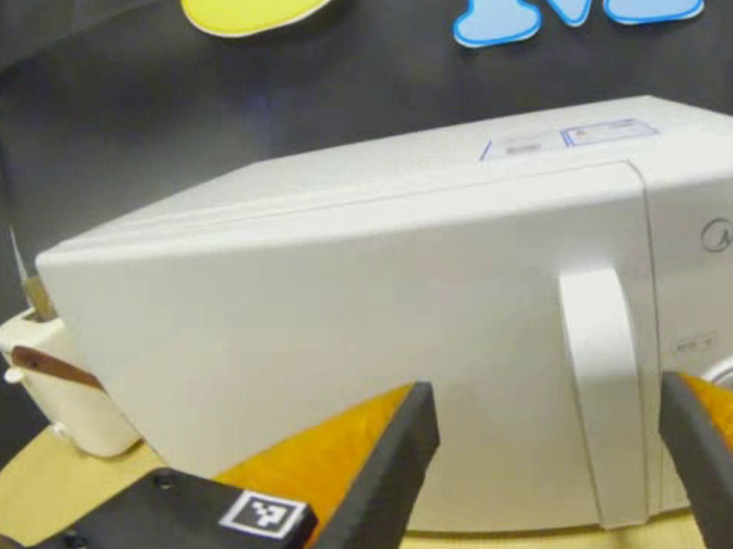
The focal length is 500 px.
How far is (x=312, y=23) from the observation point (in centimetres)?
58.7

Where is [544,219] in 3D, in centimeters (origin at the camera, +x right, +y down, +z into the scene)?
(5.8, -2.0, 15.3)

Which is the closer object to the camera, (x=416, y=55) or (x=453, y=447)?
(x=453, y=447)

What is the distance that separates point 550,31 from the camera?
51.9cm

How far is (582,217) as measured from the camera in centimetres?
14.9

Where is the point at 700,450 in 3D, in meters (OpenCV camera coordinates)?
(0.074, 0.055, 0.093)

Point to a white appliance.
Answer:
(66,381)

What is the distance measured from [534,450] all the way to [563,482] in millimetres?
36

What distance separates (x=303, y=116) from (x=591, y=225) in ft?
1.81

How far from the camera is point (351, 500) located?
0.325 ft

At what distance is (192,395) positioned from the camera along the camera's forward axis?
0.25 m

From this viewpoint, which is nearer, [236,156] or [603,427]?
[603,427]

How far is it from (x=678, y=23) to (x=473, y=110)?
0.32 m

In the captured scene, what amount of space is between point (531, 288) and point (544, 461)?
0.364ft

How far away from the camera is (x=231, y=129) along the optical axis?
0.65m

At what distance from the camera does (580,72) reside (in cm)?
52.9

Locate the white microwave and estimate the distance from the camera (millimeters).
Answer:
(357,306), 190 millimeters

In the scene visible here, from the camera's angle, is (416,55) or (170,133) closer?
(416,55)

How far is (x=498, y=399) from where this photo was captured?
196 millimetres
